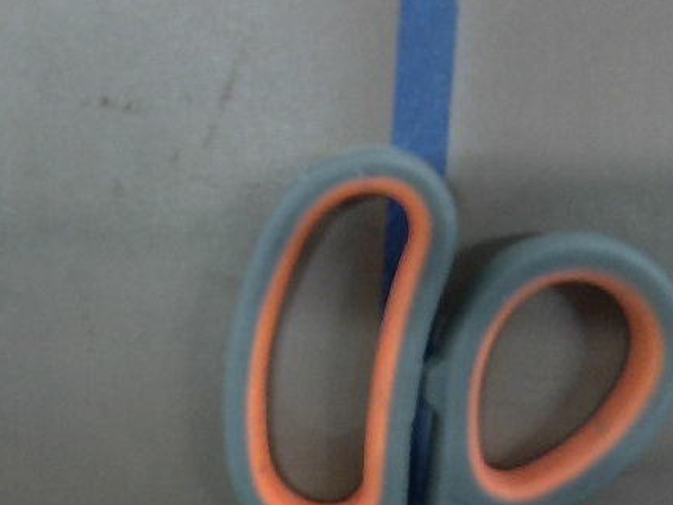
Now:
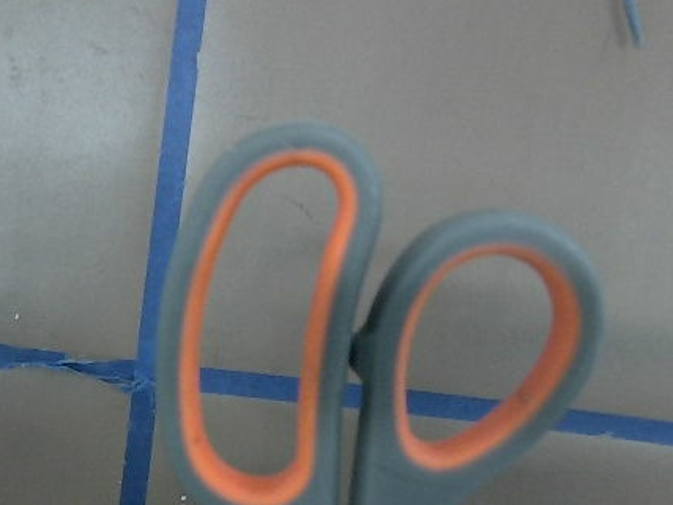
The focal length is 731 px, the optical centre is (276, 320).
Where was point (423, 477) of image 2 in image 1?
moved
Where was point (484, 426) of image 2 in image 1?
moved
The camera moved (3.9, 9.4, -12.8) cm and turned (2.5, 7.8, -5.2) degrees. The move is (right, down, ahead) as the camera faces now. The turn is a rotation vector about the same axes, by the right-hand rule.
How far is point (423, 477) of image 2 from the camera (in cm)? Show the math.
In image 1: it moved, so can't triangulate
Depth by eye: about 13.6 cm
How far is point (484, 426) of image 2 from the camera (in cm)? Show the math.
In image 1: it moved, so can't triangulate
Depth by eye: about 14.6 cm
